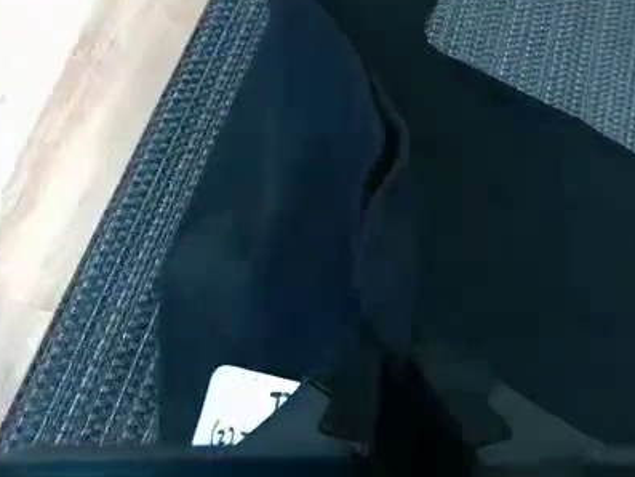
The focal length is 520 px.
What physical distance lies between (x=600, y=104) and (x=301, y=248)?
0.241 m

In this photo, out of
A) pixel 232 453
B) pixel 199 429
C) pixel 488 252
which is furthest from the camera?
pixel 488 252

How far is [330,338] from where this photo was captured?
21.7cm

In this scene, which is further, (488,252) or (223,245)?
(488,252)

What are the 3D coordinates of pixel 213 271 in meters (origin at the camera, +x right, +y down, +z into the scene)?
(-0.043, 0.014, 0.218)

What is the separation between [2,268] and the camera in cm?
19.6

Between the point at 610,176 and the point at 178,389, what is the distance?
28.6 centimetres

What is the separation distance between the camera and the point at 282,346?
0.704ft

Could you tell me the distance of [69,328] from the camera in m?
0.199

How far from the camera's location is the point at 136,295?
0.210 meters

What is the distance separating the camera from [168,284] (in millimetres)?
214

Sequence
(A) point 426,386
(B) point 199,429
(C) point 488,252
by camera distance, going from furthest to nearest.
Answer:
(C) point 488,252 → (B) point 199,429 → (A) point 426,386

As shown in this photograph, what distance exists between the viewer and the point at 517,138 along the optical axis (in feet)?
0.987

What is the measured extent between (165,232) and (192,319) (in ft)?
0.124

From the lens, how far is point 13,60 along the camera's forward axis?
0.697ft

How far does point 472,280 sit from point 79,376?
0.188m

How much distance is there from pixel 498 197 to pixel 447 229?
41mm

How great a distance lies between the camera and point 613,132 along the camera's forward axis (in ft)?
1.091

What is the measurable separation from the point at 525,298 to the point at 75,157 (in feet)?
0.757

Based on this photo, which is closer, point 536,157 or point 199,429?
point 199,429

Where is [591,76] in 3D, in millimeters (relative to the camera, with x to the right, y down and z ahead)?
(182, -108, 336)

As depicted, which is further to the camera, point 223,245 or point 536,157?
point 536,157

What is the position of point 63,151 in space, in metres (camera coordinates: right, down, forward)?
(-0.102, -0.035, 0.212)
